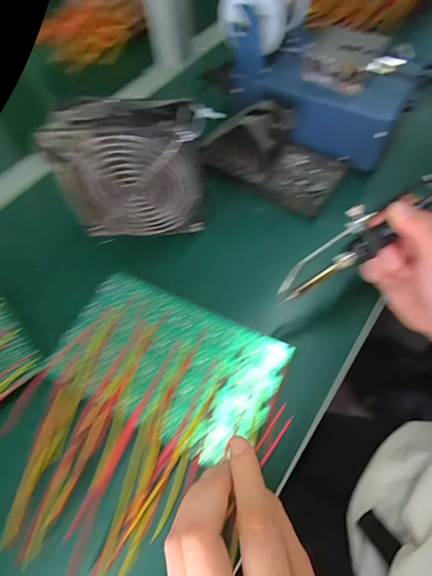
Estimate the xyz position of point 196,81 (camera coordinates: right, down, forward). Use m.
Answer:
(-0.029, -0.310, 0.505)

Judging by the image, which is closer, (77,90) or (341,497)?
(341,497)

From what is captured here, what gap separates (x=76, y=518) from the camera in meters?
0.234

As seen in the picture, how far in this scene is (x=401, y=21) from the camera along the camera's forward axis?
616mm

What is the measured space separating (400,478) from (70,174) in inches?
16.85

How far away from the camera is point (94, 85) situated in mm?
552

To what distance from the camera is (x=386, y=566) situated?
289 millimetres

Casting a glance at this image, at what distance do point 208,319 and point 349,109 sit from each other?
9.75 inches

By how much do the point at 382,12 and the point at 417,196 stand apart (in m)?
0.494

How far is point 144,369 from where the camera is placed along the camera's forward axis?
10.61 inches

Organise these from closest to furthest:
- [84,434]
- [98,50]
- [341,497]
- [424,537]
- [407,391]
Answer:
[84,434] → [424,537] → [341,497] → [98,50] → [407,391]

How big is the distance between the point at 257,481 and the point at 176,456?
0.274 feet

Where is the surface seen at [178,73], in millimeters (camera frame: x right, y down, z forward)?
(-59, -332, 523)

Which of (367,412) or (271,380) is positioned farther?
(367,412)

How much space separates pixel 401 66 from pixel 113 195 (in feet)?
1.029

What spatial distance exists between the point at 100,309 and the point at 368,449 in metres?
0.378

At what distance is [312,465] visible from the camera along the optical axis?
0.409 m

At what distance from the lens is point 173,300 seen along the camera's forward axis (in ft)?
0.981

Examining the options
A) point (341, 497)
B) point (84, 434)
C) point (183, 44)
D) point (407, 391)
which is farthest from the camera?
point (407, 391)

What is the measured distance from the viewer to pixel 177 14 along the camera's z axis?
0.459 meters

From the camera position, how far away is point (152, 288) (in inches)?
12.06

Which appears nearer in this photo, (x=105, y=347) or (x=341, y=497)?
(x=105, y=347)

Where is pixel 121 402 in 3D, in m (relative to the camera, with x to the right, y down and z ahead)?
(-0.072, 0.087, 0.258)
